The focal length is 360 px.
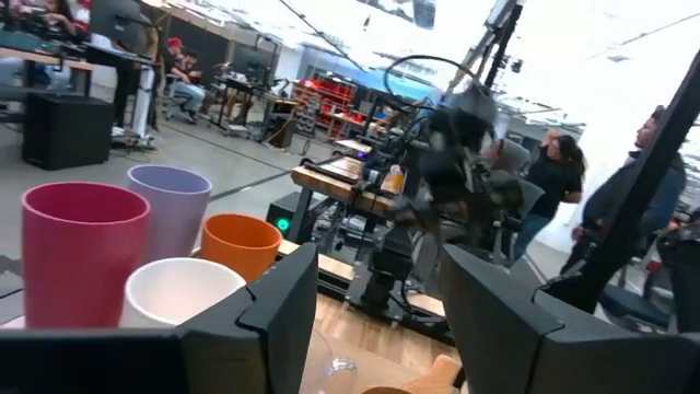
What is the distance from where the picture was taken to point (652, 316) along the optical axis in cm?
253.5

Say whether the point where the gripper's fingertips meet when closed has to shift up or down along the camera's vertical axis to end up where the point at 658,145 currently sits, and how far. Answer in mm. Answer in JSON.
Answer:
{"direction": "up", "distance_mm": 110}

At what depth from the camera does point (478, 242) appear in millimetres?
476

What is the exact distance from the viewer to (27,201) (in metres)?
0.238

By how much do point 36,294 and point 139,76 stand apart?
4409 millimetres

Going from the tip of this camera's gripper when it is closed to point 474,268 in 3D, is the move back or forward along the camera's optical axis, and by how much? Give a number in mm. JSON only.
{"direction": "back", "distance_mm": 24}

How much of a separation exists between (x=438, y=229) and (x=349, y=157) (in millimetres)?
2213

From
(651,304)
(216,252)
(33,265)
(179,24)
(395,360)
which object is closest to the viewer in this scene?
(33,265)

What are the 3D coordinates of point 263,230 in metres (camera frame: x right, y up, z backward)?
(-0.098, -0.033, -0.391)

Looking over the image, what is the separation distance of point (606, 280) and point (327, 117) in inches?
204.33

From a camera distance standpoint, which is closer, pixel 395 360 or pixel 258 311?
pixel 258 311

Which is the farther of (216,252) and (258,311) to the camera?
(216,252)

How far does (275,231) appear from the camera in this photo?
1.258ft

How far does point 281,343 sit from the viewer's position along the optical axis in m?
0.068

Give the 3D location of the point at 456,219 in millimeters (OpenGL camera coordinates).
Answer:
(141, -26, -480)

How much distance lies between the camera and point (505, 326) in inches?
2.69

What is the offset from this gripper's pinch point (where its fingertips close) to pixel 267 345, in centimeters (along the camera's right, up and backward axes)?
(-2.4, -0.5, 5.0)

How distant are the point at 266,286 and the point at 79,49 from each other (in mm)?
4608

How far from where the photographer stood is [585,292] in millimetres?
665

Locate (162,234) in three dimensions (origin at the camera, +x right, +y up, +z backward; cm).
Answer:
(-17.9, -3.3, -33.3)

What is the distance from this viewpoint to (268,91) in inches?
219.88

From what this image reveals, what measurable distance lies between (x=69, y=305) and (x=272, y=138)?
5.792 meters

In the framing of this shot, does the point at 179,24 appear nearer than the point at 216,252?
No

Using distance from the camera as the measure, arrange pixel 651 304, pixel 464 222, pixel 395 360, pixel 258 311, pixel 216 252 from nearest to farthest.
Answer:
pixel 258 311 → pixel 216 252 → pixel 464 222 → pixel 395 360 → pixel 651 304

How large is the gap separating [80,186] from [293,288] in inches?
11.71

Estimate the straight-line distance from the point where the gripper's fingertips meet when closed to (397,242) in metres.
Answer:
0.633

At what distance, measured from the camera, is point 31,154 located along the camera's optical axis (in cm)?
286.2
